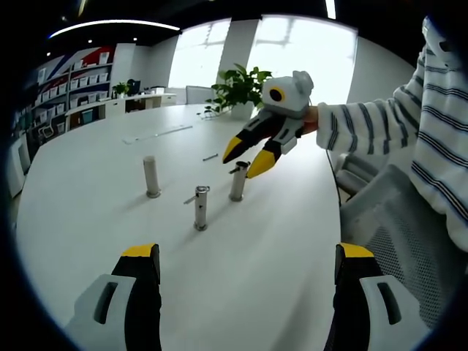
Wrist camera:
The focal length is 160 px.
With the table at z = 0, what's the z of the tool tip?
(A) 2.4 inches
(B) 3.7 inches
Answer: A
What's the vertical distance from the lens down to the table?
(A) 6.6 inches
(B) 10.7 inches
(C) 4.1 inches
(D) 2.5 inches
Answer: A
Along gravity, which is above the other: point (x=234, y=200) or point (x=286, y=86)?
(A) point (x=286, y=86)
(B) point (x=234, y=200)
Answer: A
